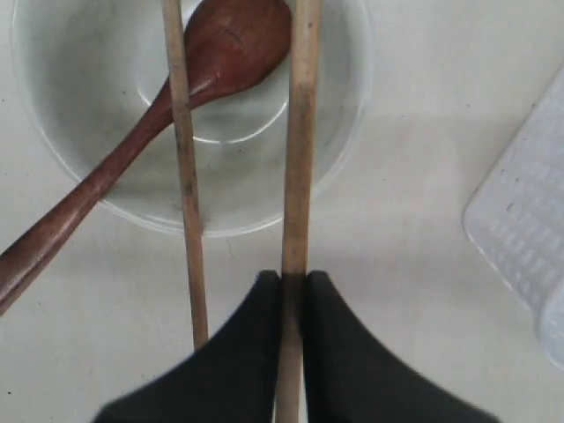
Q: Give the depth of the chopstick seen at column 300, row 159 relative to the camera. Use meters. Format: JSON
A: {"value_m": 0.109}
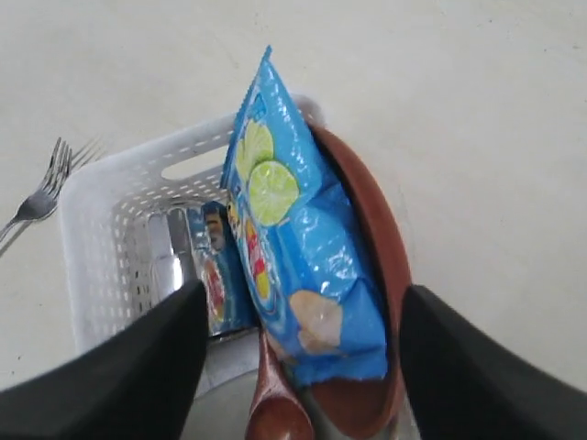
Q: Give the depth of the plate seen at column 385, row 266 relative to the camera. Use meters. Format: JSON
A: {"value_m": 0.161}
